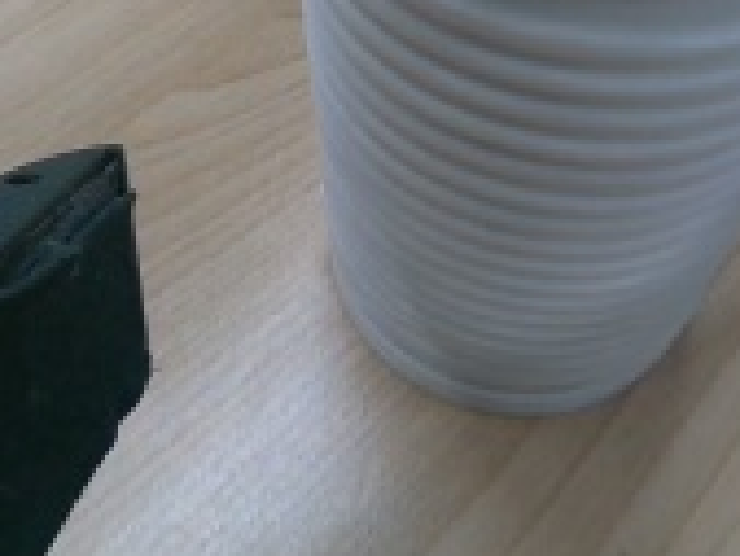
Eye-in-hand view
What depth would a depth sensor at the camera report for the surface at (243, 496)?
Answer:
16.8 cm
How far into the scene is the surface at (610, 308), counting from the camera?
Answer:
13.7 cm
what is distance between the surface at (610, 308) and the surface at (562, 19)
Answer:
6.0 cm
